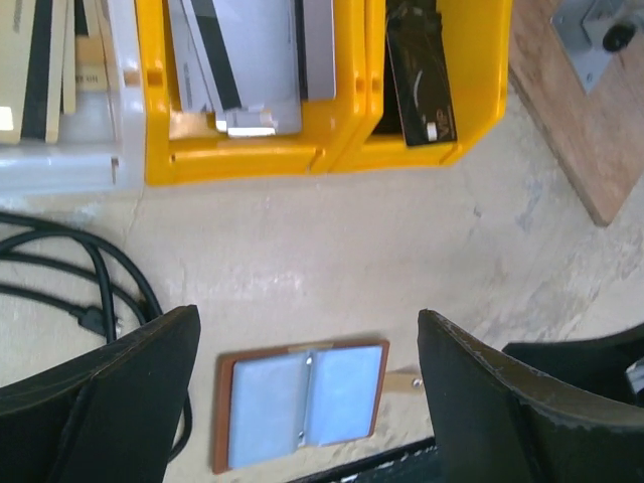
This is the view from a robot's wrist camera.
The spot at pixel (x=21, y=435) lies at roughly 6.1 centimetres from the camera.
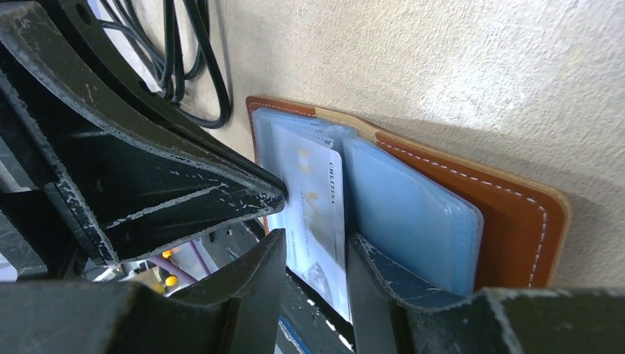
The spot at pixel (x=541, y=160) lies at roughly 7.9 centimetres from the camera.
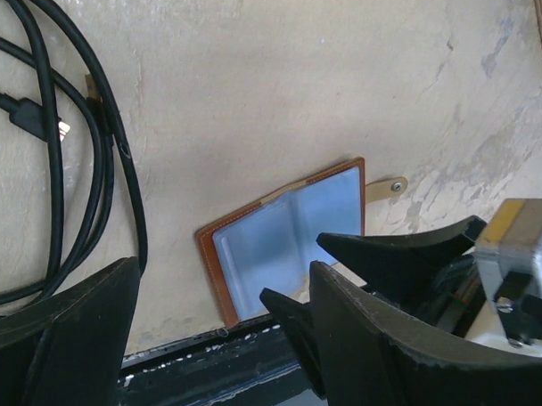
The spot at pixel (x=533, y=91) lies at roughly 48.5 centimetres from the camera.
